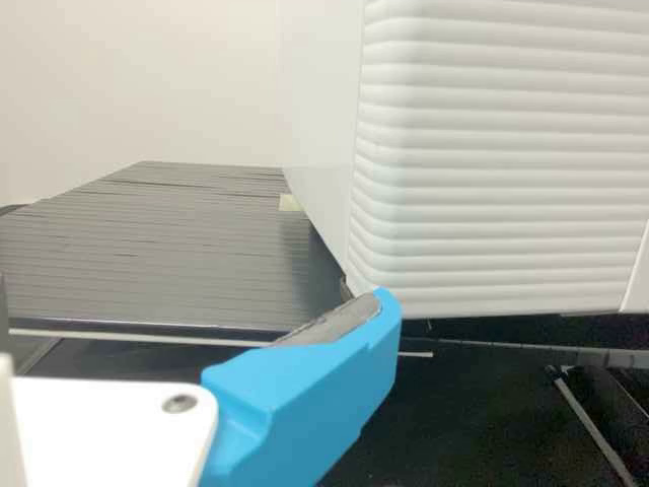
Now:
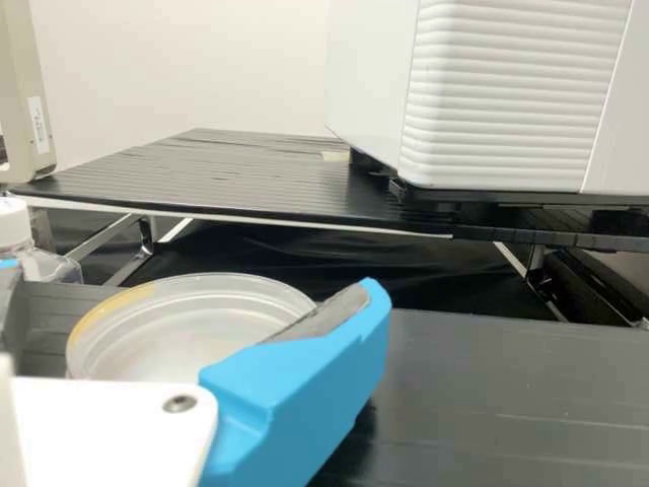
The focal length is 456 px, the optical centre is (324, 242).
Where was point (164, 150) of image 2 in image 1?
[86, 202]
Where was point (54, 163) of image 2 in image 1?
out of view
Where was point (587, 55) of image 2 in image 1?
[634, 115]
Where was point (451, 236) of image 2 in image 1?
[432, 355]
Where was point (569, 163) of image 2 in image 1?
[603, 275]
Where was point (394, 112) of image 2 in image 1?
[341, 189]
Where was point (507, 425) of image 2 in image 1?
out of view
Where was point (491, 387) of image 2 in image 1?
out of view
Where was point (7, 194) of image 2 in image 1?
out of view
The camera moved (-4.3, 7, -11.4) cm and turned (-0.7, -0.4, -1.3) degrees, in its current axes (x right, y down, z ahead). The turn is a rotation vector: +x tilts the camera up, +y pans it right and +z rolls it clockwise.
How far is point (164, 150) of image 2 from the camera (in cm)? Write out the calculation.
Match in image 1: (86, 202)
Lens distortion: small
With the camera's turn undone = (86, 202) rotated by (0.7, 0.4, 1.3) degrees = (91, 191)
Parallax in x = 91 − 164 = -73 px
Pixels from centre = 91 − 324 = -233 px
Depth = (focal length × move right − pixels from centre × move ahead) ÷ parallax = (456 × (-4.3) − (-233) × (-11.4)) ÷ (-73) = (-1960.8 − 2656.2) ÷ (-73) = -4617 ÷ (-73) = 63.2 cm
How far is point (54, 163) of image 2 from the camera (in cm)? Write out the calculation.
Match in image 1: out of view, so can't triangulate
Estimated depth ≈ 43.2 cm
